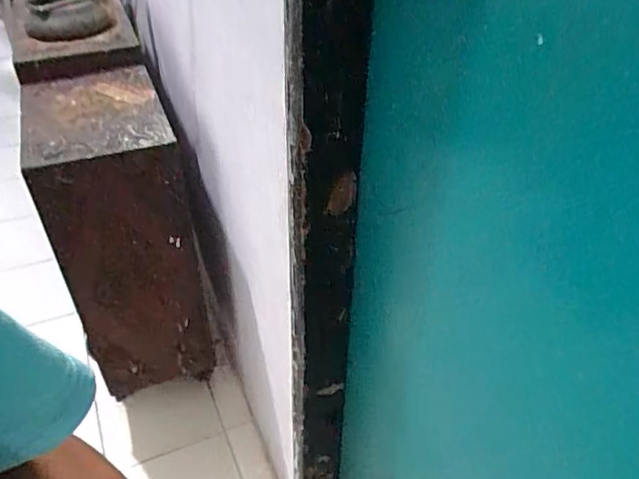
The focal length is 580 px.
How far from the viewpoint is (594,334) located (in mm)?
780

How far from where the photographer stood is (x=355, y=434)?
101.0 centimetres

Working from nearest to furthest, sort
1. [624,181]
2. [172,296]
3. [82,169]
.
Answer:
[624,181]
[82,169]
[172,296]

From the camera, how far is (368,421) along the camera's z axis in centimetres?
100.6

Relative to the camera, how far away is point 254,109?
1.153 meters

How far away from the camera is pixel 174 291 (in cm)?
128.8

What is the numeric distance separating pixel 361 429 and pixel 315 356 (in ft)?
0.620

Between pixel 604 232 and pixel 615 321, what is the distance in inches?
5.22

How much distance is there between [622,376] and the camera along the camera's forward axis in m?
0.801

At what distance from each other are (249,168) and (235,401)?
0.651 meters

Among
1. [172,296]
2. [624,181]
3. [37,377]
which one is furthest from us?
[172,296]

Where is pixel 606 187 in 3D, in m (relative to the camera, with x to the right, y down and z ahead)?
(0.320, -0.058, 0.650)

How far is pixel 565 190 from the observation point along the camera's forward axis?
2.162ft

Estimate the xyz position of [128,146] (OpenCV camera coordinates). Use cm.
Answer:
(-35.9, -17.5, 109.6)

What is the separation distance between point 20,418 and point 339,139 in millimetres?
459

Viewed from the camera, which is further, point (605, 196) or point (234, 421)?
point (234, 421)

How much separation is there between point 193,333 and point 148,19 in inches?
33.32

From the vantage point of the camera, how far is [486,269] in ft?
2.556

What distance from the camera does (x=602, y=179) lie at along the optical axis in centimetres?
64.6

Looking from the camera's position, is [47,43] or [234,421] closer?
[47,43]

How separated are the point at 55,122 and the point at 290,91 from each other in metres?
0.744

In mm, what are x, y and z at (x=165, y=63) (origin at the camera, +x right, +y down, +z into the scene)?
(-383, -438, 1454)

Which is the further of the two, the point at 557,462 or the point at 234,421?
the point at 234,421
